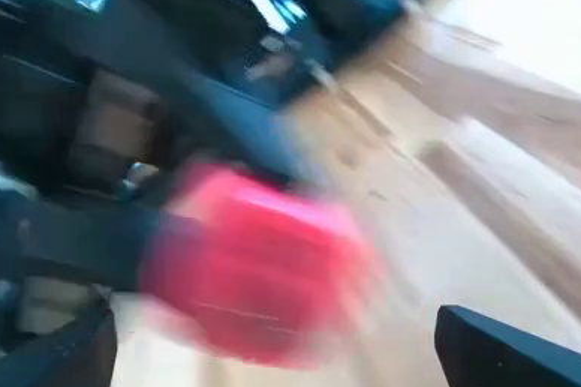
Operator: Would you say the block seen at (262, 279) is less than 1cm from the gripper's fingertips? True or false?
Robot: false
